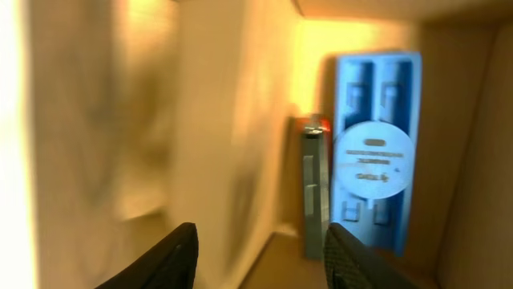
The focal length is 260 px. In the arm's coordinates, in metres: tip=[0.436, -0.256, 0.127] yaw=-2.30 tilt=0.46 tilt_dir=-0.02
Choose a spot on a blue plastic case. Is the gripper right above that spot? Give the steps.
Blue plastic case: pixel (378, 77)
Spot straight below the gripper: (299, 177)
Gap right in the picture ≈ 0.050 m
Gap up in the picture ≈ 0.072 m
Picture right, in the arm's axes = (cos(yaw), sin(yaw)) = (cos(-2.30), sin(-2.30)) = (-0.666, -0.746)
Picture up, in the arm's axes = (-sin(yaw), cos(yaw)) = (0.746, -0.666)
Move = gap right × picture right + gap up × picture up = 0.050 × (-0.666, -0.746) + 0.072 × (0.746, -0.666) = (0.020, -0.085) m
Goal = tip + move = (0.436, -0.256) + (0.020, -0.085) = (0.456, -0.341) m
Distance to move = √(0.020² + (-0.085)²) = 0.087 m
Lined up (within 0.02 m)? 0.087 ≥ 0.02, so no
